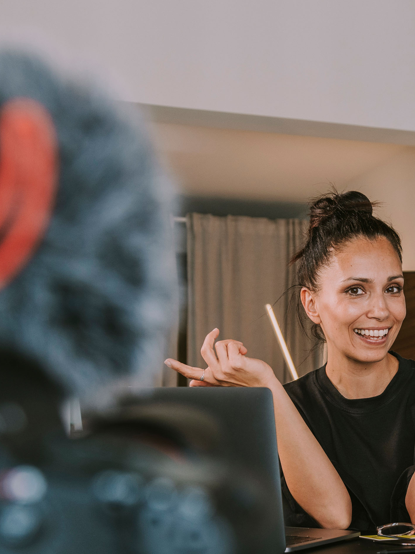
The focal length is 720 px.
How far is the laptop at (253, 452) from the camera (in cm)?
91.4
